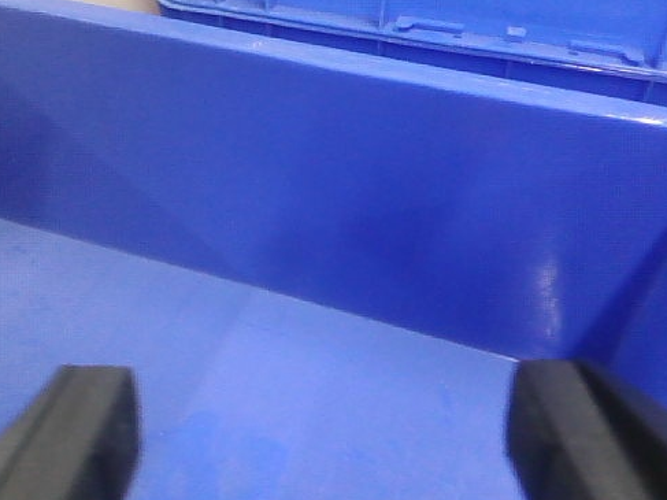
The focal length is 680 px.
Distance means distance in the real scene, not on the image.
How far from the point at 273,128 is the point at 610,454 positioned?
306 mm

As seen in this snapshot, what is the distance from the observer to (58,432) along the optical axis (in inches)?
3.51

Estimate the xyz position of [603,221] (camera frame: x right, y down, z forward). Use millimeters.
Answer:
(135, -15, 343)

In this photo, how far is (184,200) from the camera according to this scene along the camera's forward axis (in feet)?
1.397

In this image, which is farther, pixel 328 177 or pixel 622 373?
pixel 328 177

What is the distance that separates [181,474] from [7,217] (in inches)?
9.89

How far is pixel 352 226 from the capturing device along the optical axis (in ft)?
1.299

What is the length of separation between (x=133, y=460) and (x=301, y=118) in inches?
10.94

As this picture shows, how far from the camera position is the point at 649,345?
0.317 m

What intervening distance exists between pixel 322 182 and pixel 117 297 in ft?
0.539

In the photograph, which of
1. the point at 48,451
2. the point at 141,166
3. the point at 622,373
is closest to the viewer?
the point at 48,451

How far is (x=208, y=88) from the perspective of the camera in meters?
0.370

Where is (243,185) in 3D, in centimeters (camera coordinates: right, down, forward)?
(-5.4, -3.9, 40.3)

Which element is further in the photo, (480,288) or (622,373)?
(480,288)

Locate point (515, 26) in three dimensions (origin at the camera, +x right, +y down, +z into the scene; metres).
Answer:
(0.098, -0.120, 0.364)

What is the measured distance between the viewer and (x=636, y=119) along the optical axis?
0.312 metres

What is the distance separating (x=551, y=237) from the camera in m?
0.358

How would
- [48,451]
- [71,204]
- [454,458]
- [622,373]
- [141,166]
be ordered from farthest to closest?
1. [71,204]
2. [141,166]
3. [454,458]
4. [622,373]
5. [48,451]

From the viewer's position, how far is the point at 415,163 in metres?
0.357

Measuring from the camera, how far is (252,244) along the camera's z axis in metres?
0.430

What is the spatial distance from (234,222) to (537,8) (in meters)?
0.212

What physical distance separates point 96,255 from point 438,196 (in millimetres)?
249

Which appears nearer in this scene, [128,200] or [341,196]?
[341,196]
